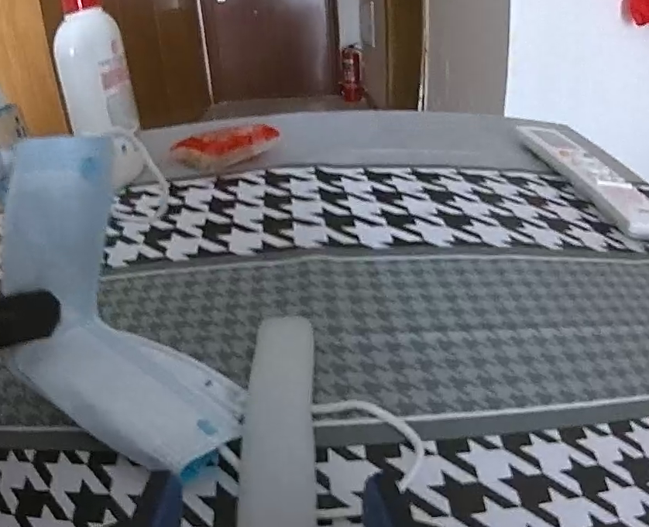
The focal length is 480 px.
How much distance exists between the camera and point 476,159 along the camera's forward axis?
15.10 inches

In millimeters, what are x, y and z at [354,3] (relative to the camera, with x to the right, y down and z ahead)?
(283, -2072, 3344)

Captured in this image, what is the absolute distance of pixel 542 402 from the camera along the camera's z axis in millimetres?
165

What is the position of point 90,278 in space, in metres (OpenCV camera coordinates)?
(-0.092, 0.003, 0.173)

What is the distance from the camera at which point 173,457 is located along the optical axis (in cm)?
13.3

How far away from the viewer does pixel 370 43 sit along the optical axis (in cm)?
308.5

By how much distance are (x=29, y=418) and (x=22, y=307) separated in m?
0.051

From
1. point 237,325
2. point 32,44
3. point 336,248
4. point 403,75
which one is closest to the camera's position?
point 237,325

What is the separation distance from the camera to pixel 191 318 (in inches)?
8.28

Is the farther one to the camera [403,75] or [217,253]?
[403,75]

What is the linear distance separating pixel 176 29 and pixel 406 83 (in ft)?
4.672

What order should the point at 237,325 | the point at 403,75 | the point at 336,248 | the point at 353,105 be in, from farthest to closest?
the point at 353,105
the point at 403,75
the point at 336,248
the point at 237,325

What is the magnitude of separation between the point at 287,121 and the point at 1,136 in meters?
0.274

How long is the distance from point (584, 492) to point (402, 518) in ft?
0.311

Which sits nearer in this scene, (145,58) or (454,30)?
(454,30)

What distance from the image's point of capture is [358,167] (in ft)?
1.182

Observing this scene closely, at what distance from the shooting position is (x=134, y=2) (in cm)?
186.9

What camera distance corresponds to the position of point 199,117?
3240mm

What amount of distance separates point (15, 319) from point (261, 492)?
10.5 centimetres

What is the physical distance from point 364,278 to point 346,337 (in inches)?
1.80

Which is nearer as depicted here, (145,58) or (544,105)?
(544,105)

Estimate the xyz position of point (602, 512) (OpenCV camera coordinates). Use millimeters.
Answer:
(97, 76, 124)

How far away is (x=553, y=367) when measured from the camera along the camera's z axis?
0.595 feet
